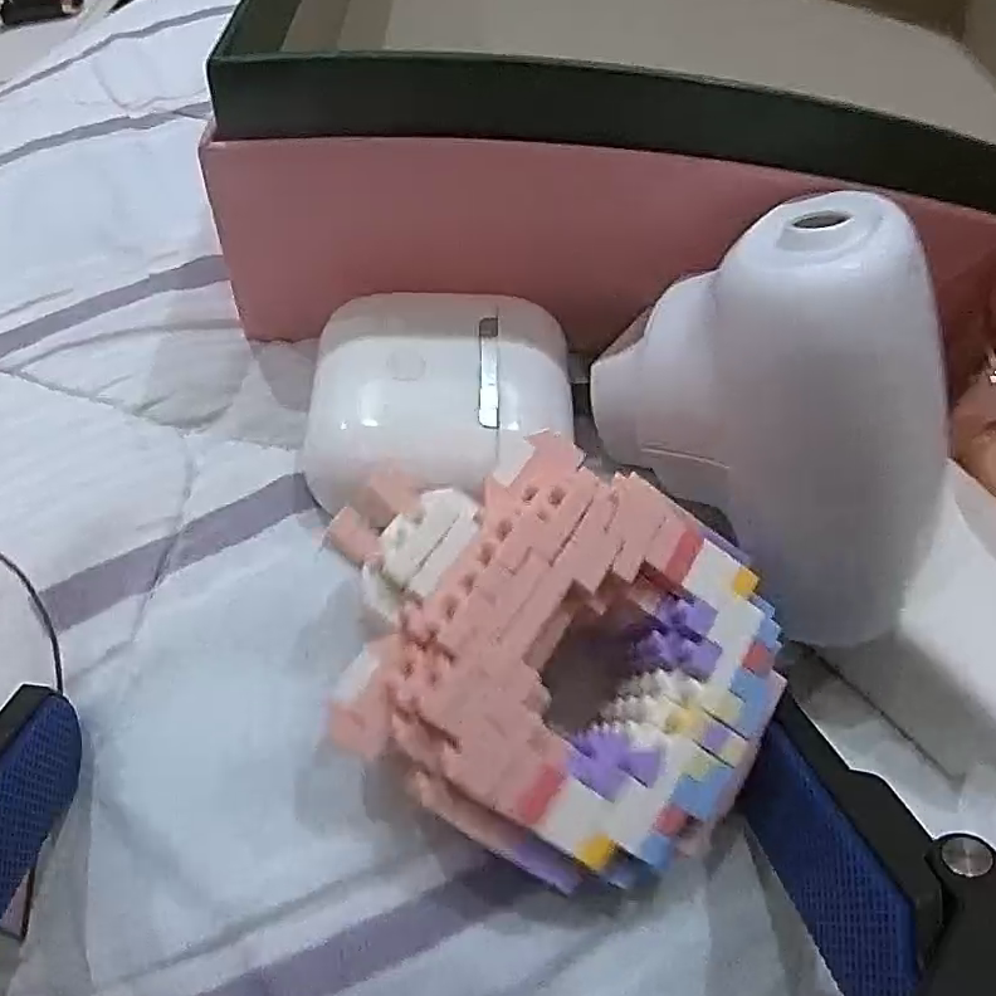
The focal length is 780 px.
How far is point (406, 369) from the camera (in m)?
0.122
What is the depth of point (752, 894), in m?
0.090
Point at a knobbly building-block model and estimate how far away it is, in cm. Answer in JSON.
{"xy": [540, 649], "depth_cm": 8.9}
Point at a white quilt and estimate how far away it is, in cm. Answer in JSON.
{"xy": [188, 523], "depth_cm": 12.3}
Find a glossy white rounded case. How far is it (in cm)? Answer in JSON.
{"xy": [433, 398], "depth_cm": 11.8}
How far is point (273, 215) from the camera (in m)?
0.123
